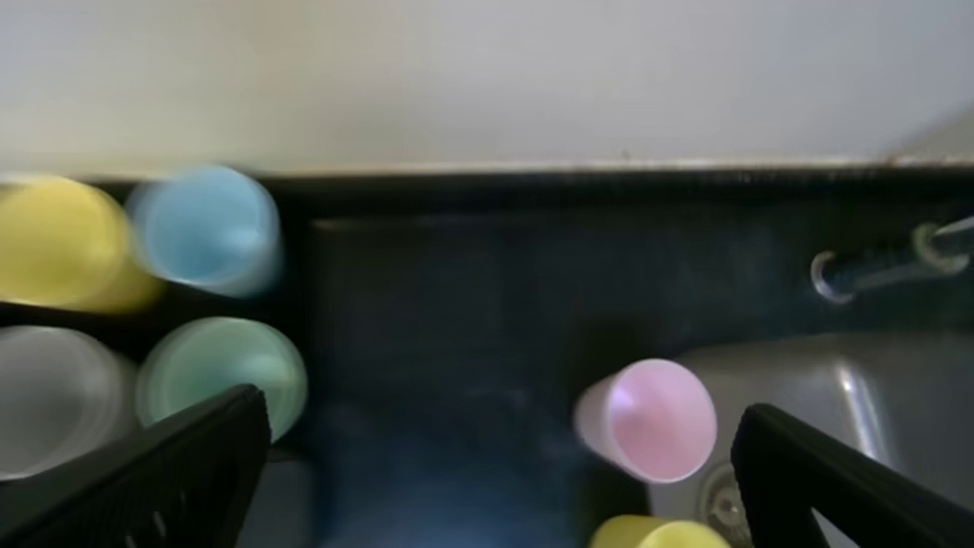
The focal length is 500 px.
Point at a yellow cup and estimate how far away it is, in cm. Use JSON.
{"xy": [69, 268], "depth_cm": 29.9}
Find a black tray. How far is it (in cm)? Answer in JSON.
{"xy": [481, 288], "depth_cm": 43.1}
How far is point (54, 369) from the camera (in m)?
0.278
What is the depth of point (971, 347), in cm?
52.5
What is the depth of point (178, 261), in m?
0.310
